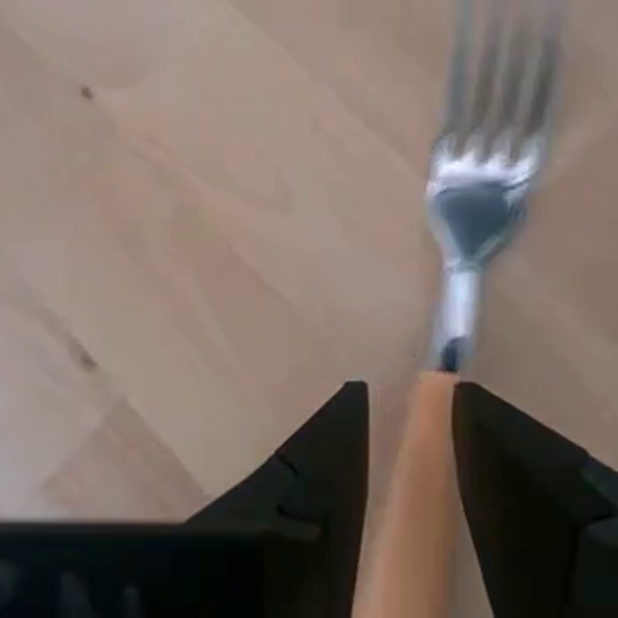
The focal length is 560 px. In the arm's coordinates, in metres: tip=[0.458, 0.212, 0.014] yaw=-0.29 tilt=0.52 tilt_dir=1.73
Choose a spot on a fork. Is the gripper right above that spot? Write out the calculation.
Fork: at (491, 143)
Where the gripper would land: (430, 395)
Error right in the picture: about 0.015 m
Error up in the picture: about 0.061 m
Picture right, in the arm's axes = (cos(yaw), sin(yaw)) = (cos(-0.29), sin(-0.29)) = (0.958, -0.286)
Picture up, in the arm's axes = (-sin(yaw), cos(yaw)) = (0.286, 0.958)
Move = error right * picture right + error up * picture up = 0.015 * (0.958, -0.286) + 0.061 * (0.286, 0.958) = (0.032, 0.054) m
Goal = tip + move = (0.458, 0.212) + (0.032, 0.054) = (0.490, 0.266) m
Length of the move = sqrt(0.032^2 + 0.054^2) = 0.063 m
Lined up (within 0.02 m)? 0.063 >= 0.02, so no
